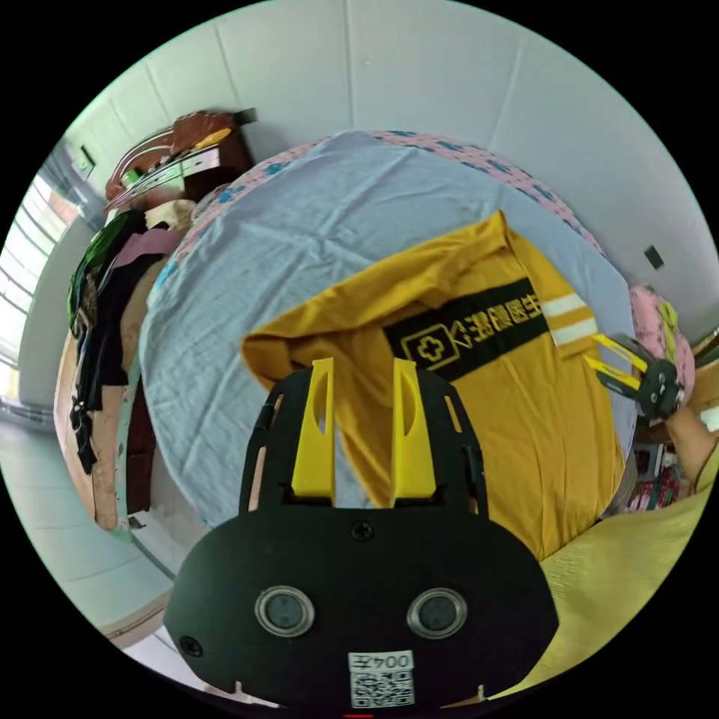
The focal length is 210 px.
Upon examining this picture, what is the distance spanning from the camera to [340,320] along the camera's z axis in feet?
1.04

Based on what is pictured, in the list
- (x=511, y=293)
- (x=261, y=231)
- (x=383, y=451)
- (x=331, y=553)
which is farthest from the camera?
(x=261, y=231)

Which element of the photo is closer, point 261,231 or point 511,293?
point 511,293

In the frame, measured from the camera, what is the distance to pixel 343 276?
1.202 ft

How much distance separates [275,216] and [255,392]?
416 millimetres

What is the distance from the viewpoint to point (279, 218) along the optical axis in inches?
16.24

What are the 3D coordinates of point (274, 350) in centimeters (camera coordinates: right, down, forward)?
(-11.3, -1.9, 26.2)

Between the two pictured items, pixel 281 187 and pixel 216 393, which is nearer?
pixel 216 393

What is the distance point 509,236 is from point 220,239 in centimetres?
69.5

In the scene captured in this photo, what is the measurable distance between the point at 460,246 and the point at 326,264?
26.7 centimetres

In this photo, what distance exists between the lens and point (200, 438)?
0.30 metres

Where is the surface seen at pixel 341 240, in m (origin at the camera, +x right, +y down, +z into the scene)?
(-0.042, -0.256, 0.388)

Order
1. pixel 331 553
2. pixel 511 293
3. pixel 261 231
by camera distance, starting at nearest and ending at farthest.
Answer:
pixel 331 553, pixel 511 293, pixel 261 231

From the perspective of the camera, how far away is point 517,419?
295mm

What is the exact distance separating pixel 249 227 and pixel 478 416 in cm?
63.0

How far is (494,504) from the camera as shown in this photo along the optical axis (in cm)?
26.1

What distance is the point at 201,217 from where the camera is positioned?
45.4cm

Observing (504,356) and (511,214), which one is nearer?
(504,356)

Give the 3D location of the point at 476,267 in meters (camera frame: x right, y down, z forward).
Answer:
(0.231, -0.197, 0.361)

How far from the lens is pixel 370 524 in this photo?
48 mm

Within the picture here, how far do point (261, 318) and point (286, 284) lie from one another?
0.262 feet

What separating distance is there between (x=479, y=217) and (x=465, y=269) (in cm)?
21.5

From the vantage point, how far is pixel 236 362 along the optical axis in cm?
33.4
